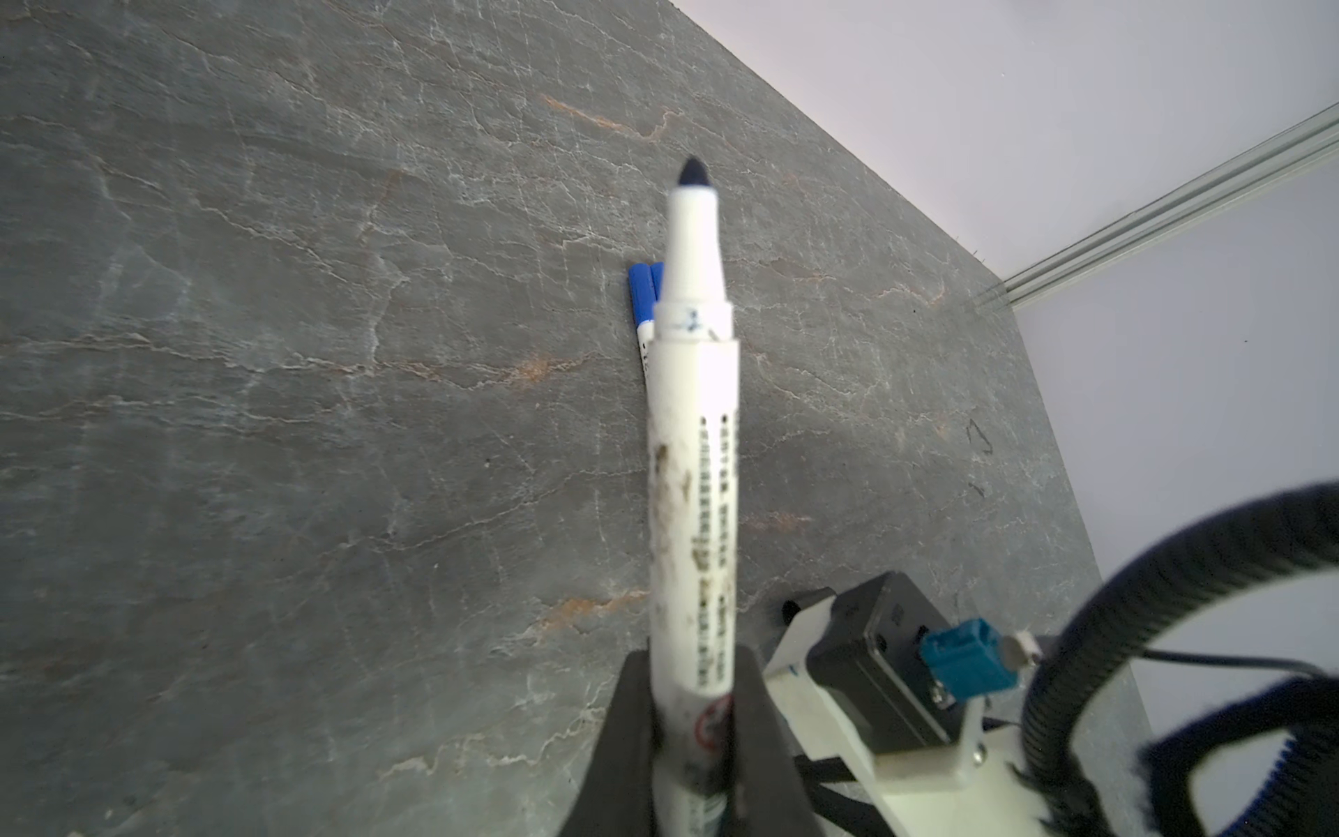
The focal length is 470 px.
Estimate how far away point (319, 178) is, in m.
0.19
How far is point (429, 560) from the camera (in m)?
0.17
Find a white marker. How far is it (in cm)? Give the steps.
Pixel: (694, 347)
Opposite edges: (649, 498), (736, 498)
Apparent size = 736 - 649 = 87 px
Physical size: about 1.2 cm
Distance = focal length * physical size / apparent size = 470 * 1.2 / 87 = 6.5 cm
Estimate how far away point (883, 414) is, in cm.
38.1
